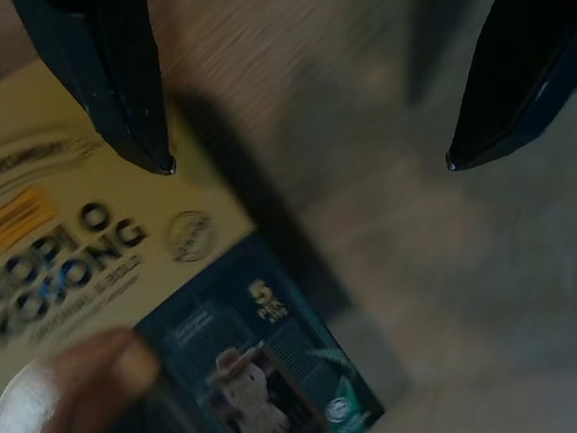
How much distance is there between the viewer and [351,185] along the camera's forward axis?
0.151 meters

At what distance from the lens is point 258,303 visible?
0.418 ft

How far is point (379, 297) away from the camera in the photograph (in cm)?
17.0

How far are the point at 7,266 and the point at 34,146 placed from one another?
0.030 m

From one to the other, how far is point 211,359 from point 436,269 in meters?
0.081

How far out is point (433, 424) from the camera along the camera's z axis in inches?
7.61

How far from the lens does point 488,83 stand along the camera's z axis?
0.093 meters

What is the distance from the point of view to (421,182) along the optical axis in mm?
143

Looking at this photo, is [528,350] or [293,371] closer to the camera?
[293,371]

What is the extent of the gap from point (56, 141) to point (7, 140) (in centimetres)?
1.1

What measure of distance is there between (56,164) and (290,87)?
7.0 centimetres

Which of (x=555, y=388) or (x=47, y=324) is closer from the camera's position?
(x=47, y=324)

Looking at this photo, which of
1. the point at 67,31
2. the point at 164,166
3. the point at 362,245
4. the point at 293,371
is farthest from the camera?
the point at 362,245

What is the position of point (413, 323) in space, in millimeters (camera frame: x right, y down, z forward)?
(46, 39, 171)

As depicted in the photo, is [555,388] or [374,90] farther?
[555,388]

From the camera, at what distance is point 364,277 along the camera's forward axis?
168 mm

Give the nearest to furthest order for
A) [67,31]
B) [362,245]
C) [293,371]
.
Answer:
[67,31], [293,371], [362,245]

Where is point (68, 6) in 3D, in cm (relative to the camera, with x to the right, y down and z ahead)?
(-3.1, -2.9, 6.3)

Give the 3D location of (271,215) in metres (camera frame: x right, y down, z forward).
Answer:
(-0.006, 0.000, 0.166)

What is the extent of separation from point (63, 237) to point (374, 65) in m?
0.094

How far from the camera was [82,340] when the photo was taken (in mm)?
113

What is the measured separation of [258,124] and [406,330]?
0.093 m

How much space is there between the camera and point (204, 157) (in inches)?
4.95
